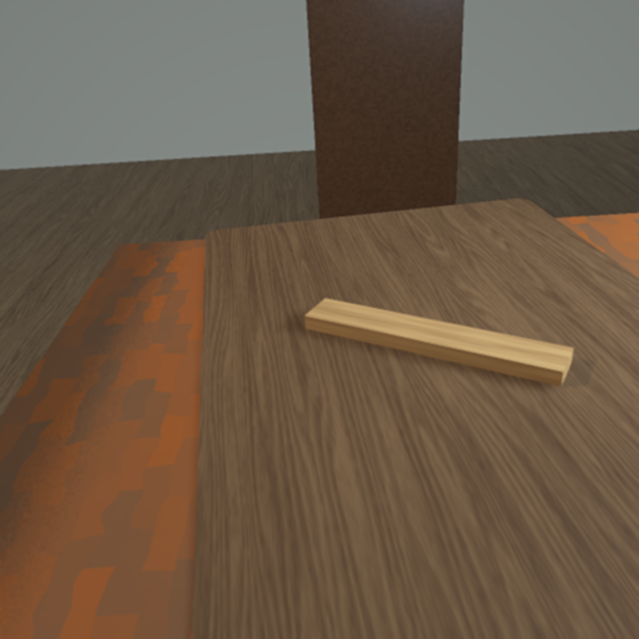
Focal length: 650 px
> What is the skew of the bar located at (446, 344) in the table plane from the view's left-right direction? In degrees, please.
30°.
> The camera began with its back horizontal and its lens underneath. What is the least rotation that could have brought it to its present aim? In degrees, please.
62°.
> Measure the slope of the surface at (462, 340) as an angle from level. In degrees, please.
0°.
